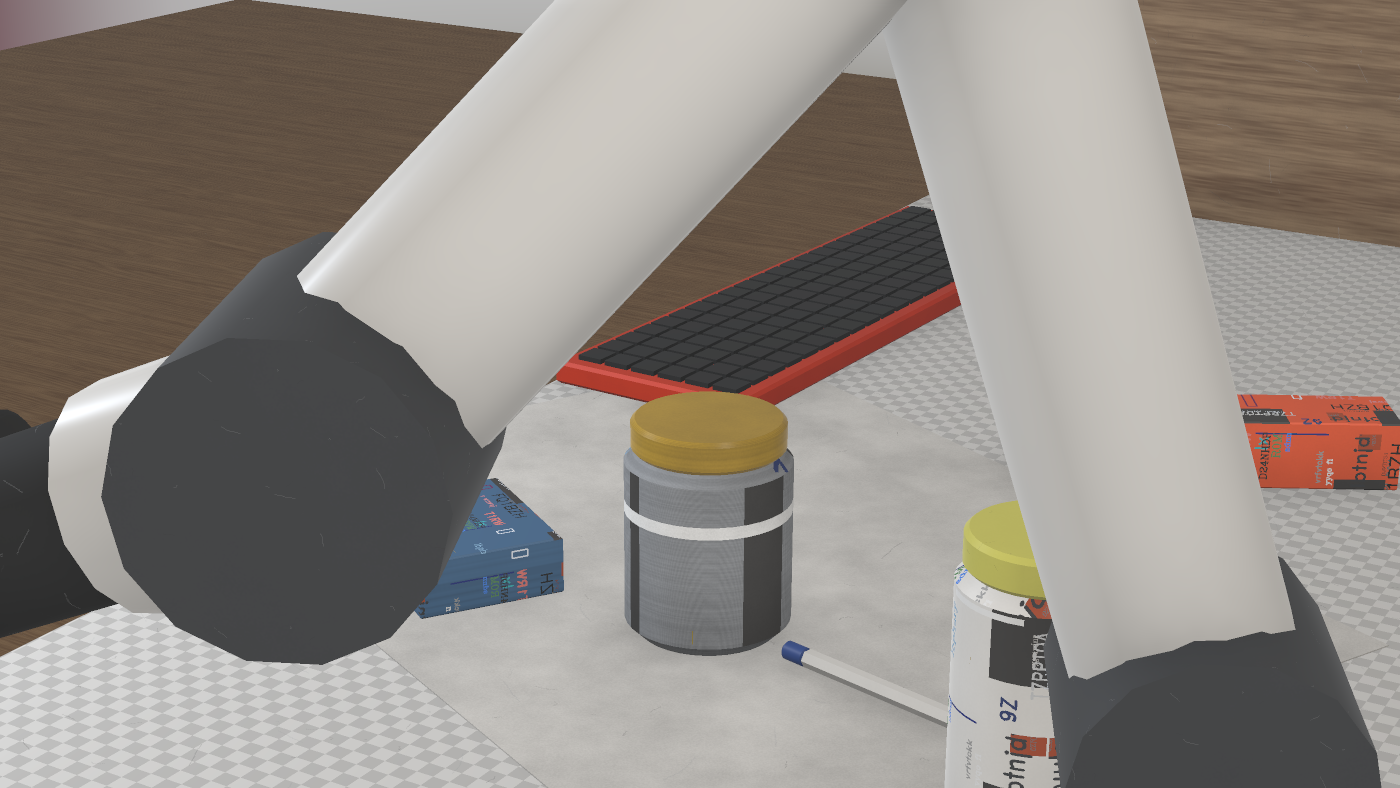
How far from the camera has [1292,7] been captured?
1.631 meters

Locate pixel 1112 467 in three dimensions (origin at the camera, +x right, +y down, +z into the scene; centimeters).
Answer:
(11.9, 2.1, 65.5)

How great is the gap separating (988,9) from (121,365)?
341.7 cm

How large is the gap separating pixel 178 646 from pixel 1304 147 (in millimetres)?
974

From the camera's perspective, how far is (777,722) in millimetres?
951

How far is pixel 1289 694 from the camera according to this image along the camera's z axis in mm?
657

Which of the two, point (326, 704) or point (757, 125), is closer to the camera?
point (757, 125)

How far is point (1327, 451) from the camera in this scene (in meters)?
1.191

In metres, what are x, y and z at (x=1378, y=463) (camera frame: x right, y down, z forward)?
(0.356, 0.036, 1.193)

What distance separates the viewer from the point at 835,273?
4.955 feet

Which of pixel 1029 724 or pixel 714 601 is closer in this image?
pixel 1029 724

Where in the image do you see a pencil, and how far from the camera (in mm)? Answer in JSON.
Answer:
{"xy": [866, 683], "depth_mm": 972}

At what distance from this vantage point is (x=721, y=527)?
0.983 m

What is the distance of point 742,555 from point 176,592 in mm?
414

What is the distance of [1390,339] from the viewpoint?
144.0 centimetres

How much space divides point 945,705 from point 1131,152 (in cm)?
37.4

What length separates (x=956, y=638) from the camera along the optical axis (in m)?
0.820

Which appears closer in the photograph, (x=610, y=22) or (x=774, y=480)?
(x=610, y=22)
